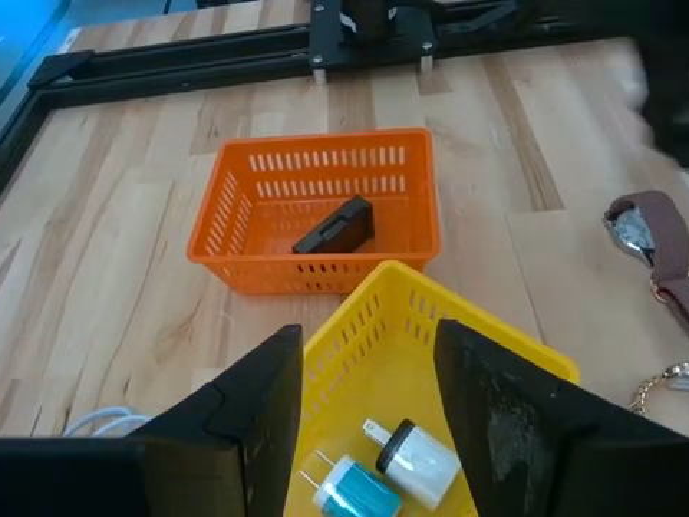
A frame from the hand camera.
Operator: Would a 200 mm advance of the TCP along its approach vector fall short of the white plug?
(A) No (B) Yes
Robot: A
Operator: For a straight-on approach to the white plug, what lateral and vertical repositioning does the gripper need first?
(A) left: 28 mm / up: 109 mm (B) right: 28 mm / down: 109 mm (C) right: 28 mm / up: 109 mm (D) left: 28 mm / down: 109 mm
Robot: B
